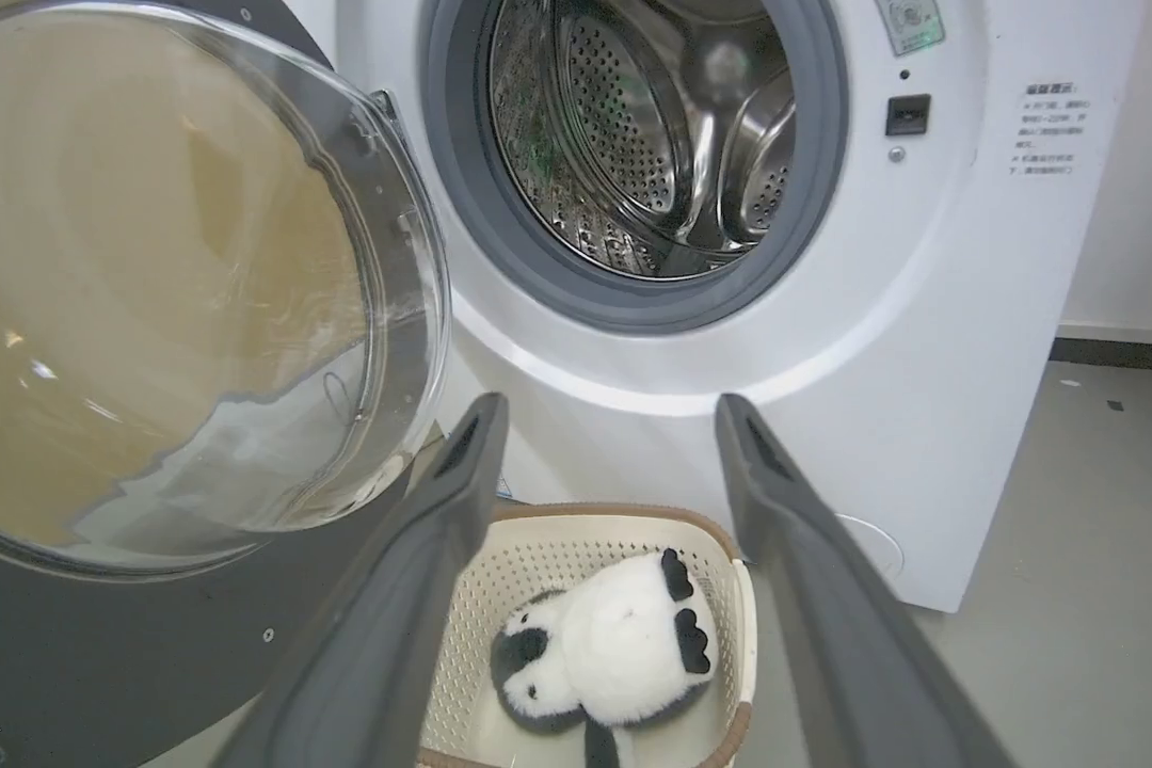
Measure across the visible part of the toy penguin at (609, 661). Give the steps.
Real size ~ 21.0 cm
Opposite edges: (516, 723), (706, 598)
Size in pixels = sqrt((706 - 516)**2 + (723 - 598)**2) = 227 px
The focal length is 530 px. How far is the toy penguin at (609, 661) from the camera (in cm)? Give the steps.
Distance from the camera = focal length * real size / size in pixels = 530 * 21.0 / 227 = 49.0 cm
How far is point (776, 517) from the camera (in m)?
0.078
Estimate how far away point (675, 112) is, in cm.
71.8
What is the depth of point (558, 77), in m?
0.750
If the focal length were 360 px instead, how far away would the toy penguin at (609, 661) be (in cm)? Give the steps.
Distance from the camera = focal length * real size / size in pixels = 360 * 21.0 / 227 = 33.3 cm
